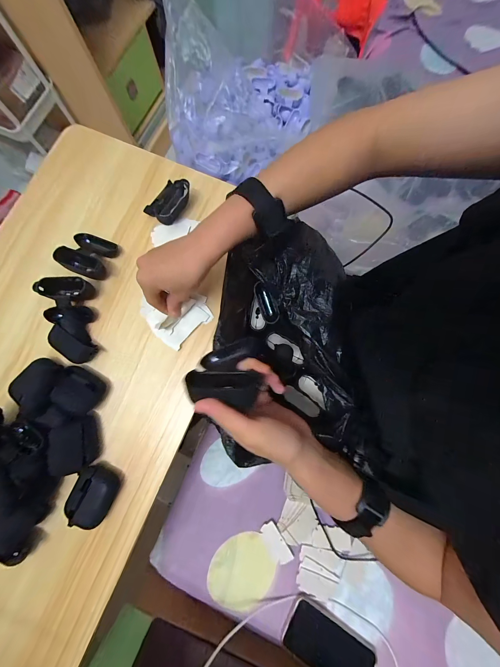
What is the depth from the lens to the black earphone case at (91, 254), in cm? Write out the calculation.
Edge pixels: (53, 252), (108, 275)
Real span parallel to the image plane ≈ 8.8 cm
Apparent span = √((108 - 53)² + (275 - 252)²) = 60 px
Focal length ≈ 250 px
Distance from the camera = focal length × real span / apparent span = 250 × 8.8 / 60 = 36.7 cm
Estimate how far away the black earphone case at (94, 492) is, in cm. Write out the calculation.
Edge pixels: (108, 463), (76, 527)
Real span parallel to the image plane ≈ 8.8 cm
Apparent span = √((108 - 76)² + (527 - 463)²) = 72 px
Distance from the camera = focal length × real span / apparent span = 250 × 8.8 / 72 = 30.6 cm
